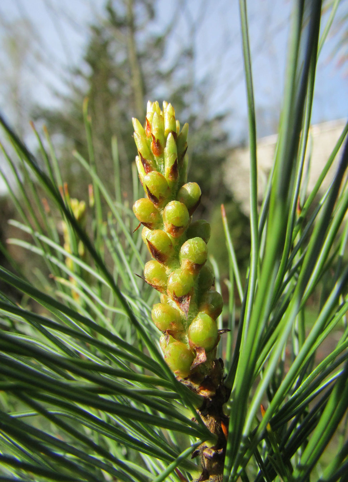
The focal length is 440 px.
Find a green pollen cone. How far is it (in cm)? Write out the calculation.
Position in the image: (175, 246)
Edge pixels: (154, 103), (196, 388)
Size in the image = √((196 - 154)² + (388 - 103)²) = 288 px
Real size ≈ 4.8 cm
Distance = focal length · real size / size in the image = 440 · 4.8 / 288 = 7.3 cm
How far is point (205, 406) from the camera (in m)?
0.07
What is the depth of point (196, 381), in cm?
7.2
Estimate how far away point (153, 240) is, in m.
0.07
